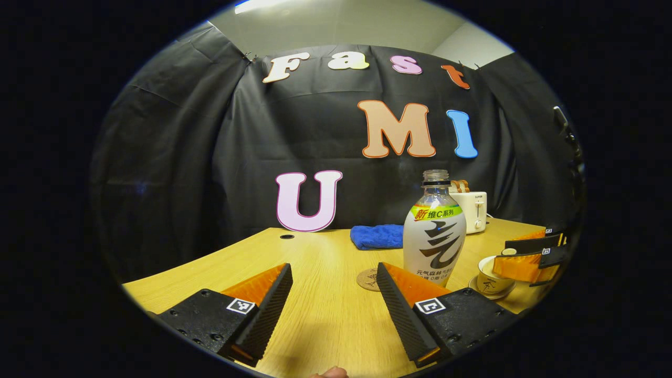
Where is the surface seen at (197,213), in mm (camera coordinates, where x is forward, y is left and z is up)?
(554, 614, -108)

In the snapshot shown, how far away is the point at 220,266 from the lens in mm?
283

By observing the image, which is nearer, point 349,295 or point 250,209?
point 349,295

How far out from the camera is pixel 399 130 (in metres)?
0.665

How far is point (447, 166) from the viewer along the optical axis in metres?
0.649

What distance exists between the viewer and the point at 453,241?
6.06 inches

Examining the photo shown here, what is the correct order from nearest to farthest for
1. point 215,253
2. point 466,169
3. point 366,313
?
point 366,313
point 215,253
point 466,169

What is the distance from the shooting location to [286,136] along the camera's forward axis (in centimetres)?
69.4

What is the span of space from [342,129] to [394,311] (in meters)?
0.724

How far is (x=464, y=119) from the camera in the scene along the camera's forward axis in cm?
61.7

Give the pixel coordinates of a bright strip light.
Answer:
(256, 6)

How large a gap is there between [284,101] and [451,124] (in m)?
0.851

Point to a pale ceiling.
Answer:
(341, 21)

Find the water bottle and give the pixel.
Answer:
(434, 231)

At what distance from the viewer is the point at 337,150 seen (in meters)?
0.687

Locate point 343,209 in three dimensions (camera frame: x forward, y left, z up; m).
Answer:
(0.693, -0.032, -0.081)

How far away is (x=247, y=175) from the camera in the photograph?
2.205ft

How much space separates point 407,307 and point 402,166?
0.693 metres

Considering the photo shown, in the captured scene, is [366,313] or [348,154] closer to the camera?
[366,313]

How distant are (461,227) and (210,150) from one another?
2.996 feet
